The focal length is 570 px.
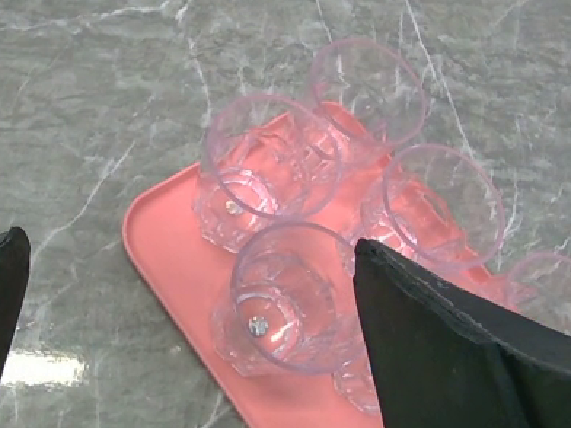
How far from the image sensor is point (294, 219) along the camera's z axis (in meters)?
0.43

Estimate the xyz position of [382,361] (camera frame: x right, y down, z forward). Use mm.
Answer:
(21, 32, 130)

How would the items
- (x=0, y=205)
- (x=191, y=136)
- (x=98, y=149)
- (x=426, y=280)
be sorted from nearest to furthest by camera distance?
(x=426, y=280)
(x=0, y=205)
(x=98, y=149)
(x=191, y=136)

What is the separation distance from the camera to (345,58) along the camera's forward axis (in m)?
0.51

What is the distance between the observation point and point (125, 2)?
1.497ft

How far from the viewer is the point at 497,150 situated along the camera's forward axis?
1.747 ft

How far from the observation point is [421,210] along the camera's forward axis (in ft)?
1.54

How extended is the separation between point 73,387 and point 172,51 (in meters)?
0.27

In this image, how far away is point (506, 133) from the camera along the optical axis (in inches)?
21.45

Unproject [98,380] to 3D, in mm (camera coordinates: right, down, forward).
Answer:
(-115, 103, 344)

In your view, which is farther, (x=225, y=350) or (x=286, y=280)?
(x=286, y=280)

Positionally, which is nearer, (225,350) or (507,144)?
(225,350)

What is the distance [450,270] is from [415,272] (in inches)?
13.78

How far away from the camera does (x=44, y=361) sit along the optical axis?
13.24 inches

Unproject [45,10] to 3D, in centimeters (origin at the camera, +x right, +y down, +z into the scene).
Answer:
(-19.1, -16.2, 42.7)

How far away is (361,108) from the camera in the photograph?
488 mm

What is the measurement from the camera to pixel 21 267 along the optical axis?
139mm

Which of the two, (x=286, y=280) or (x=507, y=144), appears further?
(x=507, y=144)

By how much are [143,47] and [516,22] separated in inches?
15.60

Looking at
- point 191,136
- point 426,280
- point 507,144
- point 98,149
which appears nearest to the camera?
point 426,280

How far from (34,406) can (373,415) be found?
218 millimetres

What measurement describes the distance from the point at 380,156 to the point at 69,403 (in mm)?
295

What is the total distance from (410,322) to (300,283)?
30.0 cm
